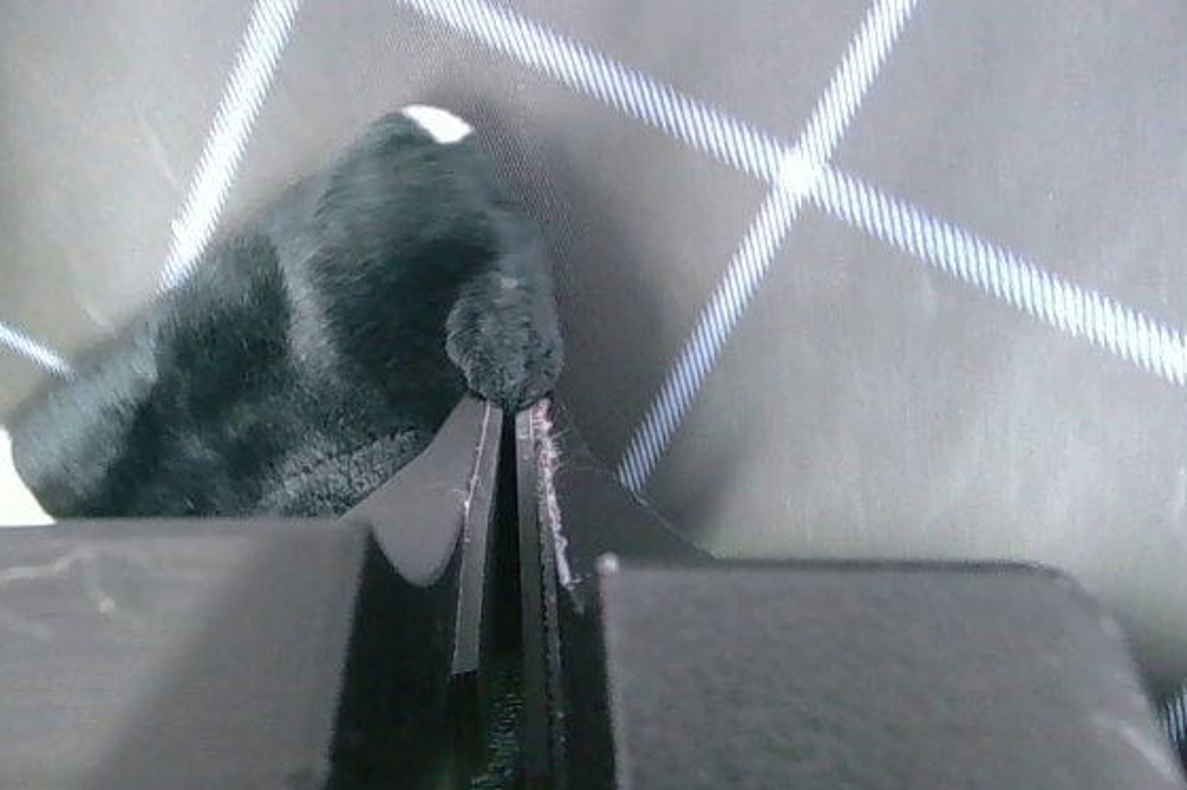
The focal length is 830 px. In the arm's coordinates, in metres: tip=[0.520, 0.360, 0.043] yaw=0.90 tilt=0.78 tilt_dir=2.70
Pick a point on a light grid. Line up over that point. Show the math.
Light grid: pixel (861, 51)
Spot straight below the gripper: (531, 382)
Error right in the picture ~ 0.059 m
Error up in the picture ~ 0.062 m
Picture right, in the arm's axes = (cos(yaw), sin(yaw)) = (cos(0.90), sin(0.90)) = (0.622, 0.783)
Picture up, in the arm's axes = (-sin(yaw), cos(yaw)) = (-0.783, 0.622)
Move = error right * picture right + error up * picture up = 0.059 * (0.622, 0.783) + 0.062 * (-0.783, 0.622) = (-0.012, 0.085) m
New position = tip + move = (0.520, 0.360) + (-0.012, 0.085) = (0.508, 0.445) m
Length of the move = sqrt((-0.012)**2 + 0.085**2) = 0.086 m
Lined up before the move (within 0.02 m)? 0.086 >= 0.02, so no
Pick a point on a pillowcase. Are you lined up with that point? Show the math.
Pillowcase: pixel (312, 371)
Spot straight below the gripper: (531, 382)
Error right in the picture ~ -0.040 m
Error up in the picture ~ 0.003 m
Picture right, in the arm's axes = (cos(yaw), sin(yaw)) = (cos(0.90), sin(0.90)) = (0.622, 0.783)
Picture up, in the arm's axes = (-sin(yaw), cos(yaw)) = (-0.783, 0.622)
Move = error right * picture right + error up * picture up = -0.040 * (0.622, 0.783) + 0.003 * (-0.783, 0.622) = (-0.027, -0.029) m
New position = tip + move = (0.520, 0.360) + (-0.027, -0.029) = (0.493, 0.331) m
Length of the move = sqrt((-0.027)**2 + (-0.029)**2) = 0.040 m
Lined up (within 0.02 m)? 0.040 >= 0.02, so no
